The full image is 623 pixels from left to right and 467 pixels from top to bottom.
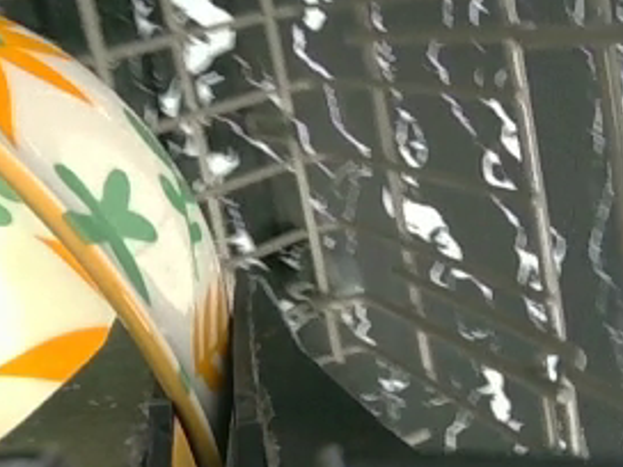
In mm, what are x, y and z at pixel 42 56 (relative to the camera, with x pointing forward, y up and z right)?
(115, 24, -36)

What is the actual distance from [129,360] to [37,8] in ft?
0.884

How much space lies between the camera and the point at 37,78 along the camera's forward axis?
0.108 meters

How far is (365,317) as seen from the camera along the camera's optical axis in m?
0.430

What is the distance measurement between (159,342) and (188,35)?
0.938 ft

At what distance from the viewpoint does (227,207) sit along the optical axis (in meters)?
0.389

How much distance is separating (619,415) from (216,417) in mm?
450

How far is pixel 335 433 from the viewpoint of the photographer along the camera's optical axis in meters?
0.085

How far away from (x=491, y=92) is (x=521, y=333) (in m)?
0.124

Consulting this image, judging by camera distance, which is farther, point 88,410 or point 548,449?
point 548,449

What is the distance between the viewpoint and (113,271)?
9.5 centimetres

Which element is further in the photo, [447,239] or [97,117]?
[447,239]

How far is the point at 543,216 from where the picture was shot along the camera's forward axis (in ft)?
1.515

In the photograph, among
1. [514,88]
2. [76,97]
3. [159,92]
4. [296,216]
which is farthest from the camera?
[514,88]

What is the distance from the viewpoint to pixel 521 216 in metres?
0.456

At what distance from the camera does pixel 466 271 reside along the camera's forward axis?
448mm

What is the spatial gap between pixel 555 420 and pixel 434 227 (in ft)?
0.441

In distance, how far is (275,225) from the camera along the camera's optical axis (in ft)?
1.313

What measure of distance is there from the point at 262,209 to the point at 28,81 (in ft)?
0.953

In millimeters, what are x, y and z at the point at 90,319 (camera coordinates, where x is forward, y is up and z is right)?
(157, -15, -39)

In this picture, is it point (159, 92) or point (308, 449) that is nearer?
point (308, 449)

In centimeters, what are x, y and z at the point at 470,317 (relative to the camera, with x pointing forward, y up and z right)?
(45.5, -4.1, 7.7)

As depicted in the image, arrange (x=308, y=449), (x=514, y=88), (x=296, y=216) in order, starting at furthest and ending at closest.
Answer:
(x=514, y=88) → (x=296, y=216) → (x=308, y=449)
